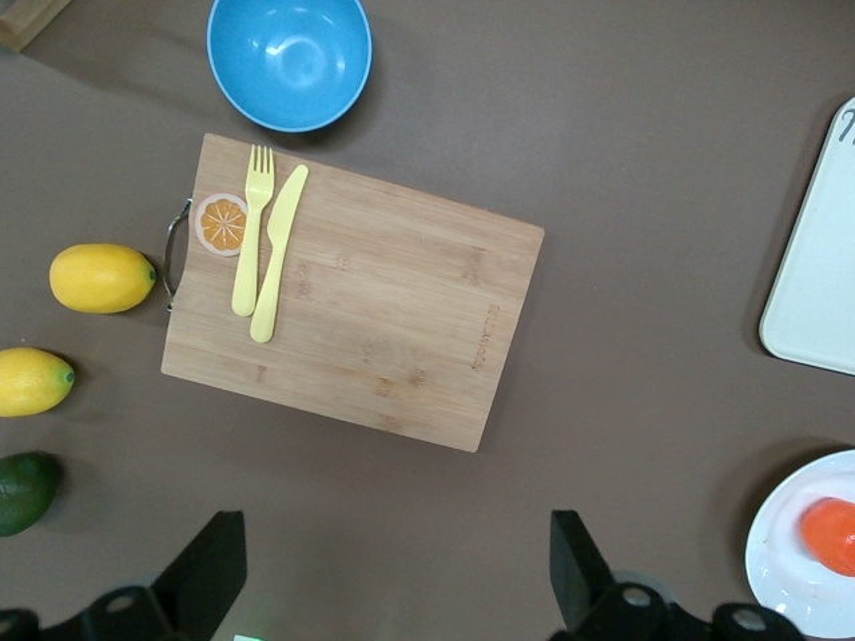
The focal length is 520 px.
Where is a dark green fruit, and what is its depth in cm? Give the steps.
Location: (24, 489)
Edges: (32, 452), (32, 524)
Size in the image = 524 - 452 = 72 px
Real size ~ 6.9 cm
Distance = focal length * real size / size in the image = 520 * 6.9 / 72 = 49.8 cm
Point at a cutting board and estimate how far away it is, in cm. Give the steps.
Location: (374, 321)
Edges: (187, 253), (510, 343)
Size in the image = sqrt((510 - 187)**2 + (343 - 253)**2) = 335 px
Real size ~ 32.2 cm
Distance = focal length * real size / size in the image = 520 * 32.2 / 335 = 50.0 cm
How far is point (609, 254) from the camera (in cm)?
51.0
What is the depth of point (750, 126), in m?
0.491
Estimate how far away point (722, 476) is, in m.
0.559
